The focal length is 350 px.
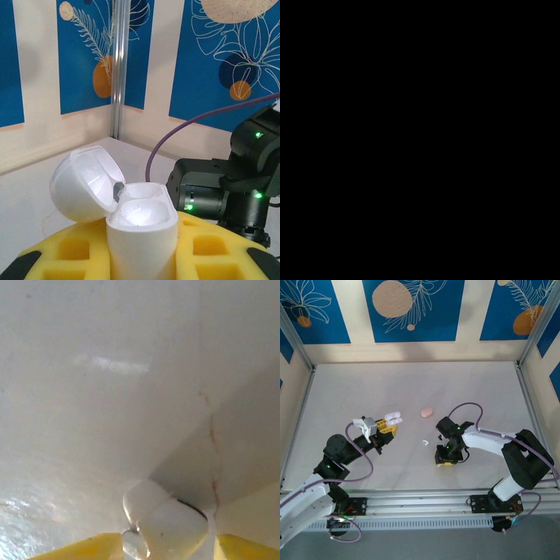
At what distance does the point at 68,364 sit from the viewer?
0.08 m

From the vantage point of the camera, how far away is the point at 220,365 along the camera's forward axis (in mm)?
68

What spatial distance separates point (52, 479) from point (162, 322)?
0.06 meters

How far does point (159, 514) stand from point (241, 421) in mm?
33

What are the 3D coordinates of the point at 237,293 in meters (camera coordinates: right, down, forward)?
(0.017, -0.022, 0.060)

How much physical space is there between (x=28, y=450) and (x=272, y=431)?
0.227 feet

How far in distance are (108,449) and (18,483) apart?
0.04 m

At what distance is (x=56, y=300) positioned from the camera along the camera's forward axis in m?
0.07

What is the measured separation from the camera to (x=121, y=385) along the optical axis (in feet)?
0.26

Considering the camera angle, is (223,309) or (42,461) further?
(42,461)

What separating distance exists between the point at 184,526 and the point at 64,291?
6.2cm

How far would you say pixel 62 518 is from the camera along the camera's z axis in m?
0.12

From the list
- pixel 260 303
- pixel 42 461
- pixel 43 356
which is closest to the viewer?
pixel 260 303

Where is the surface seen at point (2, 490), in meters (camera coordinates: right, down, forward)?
(-0.047, 0.024, 0.121)

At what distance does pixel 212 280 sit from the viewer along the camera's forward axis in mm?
61

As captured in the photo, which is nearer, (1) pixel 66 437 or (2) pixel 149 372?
(2) pixel 149 372

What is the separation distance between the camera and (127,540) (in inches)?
3.60

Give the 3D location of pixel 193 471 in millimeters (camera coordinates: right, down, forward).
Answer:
(13, 13, 85)

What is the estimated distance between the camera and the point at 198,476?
85 millimetres

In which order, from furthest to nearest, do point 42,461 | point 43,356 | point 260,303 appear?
1. point 42,461
2. point 43,356
3. point 260,303

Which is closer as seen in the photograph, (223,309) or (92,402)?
(223,309)

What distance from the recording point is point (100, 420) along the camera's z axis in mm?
88
